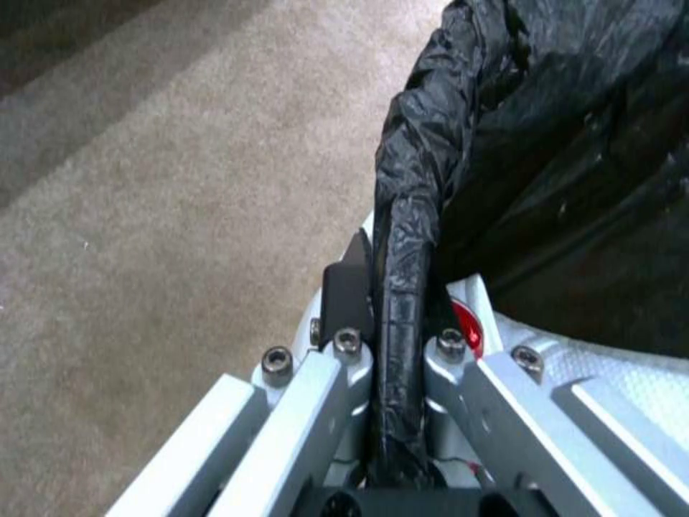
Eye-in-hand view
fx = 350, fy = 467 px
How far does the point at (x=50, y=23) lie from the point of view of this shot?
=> 554 mm
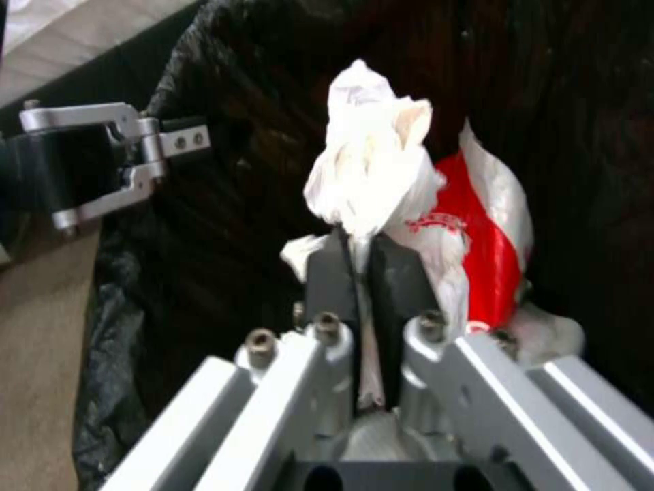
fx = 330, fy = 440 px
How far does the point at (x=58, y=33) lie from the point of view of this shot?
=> 477 mm
